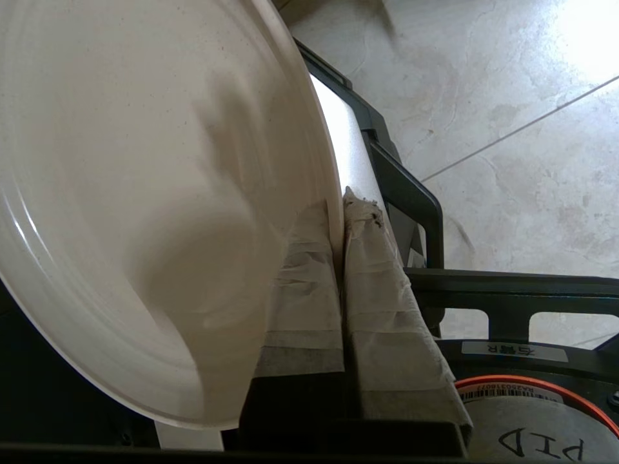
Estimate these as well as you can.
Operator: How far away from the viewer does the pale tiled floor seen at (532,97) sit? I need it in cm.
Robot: I'd say 54.2 cm.
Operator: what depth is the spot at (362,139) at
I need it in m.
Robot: Roughly 0.409 m.
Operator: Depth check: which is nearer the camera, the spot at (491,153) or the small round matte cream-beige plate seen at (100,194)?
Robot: The small round matte cream-beige plate seen at (100,194) is closer to the camera.
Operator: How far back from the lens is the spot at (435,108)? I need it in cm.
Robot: Approximately 58.3 cm.
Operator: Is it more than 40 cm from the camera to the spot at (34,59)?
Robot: No
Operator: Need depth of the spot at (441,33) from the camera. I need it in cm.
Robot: 55.0 cm or so.
